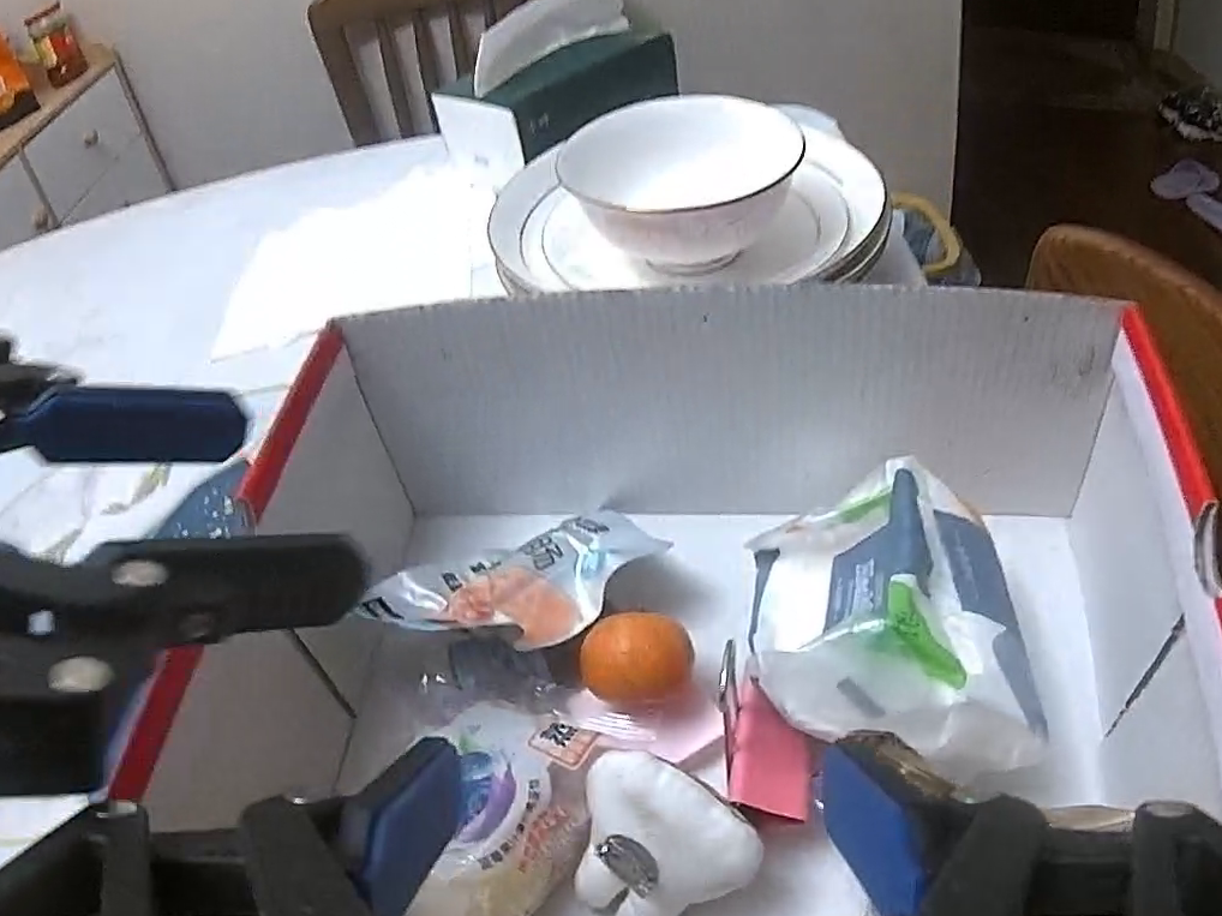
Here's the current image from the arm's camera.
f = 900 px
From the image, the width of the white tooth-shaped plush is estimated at 4.5cm.
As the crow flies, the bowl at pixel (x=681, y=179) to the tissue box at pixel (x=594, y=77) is 15.5cm.
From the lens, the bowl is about 40.9cm away.
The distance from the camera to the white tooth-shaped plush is 23.0cm.
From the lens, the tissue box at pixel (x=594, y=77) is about 50.2cm away.
